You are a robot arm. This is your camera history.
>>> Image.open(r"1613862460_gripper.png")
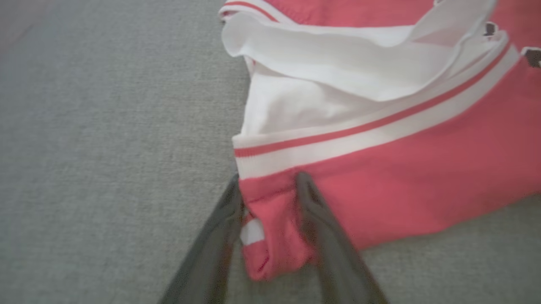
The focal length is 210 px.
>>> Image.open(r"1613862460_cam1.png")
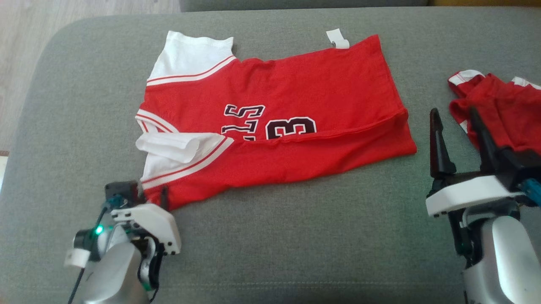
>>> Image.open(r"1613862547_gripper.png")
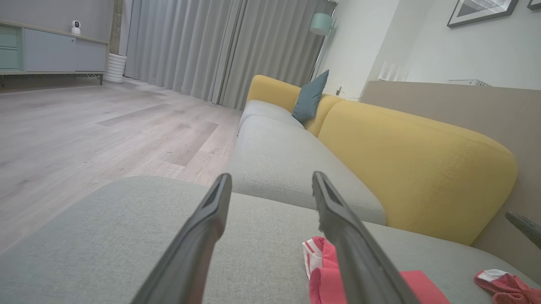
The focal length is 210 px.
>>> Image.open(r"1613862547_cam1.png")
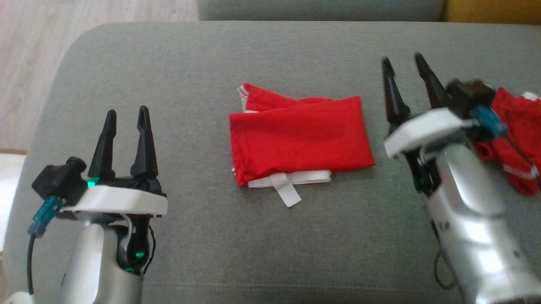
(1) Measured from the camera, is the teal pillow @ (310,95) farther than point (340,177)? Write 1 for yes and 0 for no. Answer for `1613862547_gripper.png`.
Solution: 1
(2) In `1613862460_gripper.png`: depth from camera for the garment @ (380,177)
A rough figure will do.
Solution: 10 centimetres.
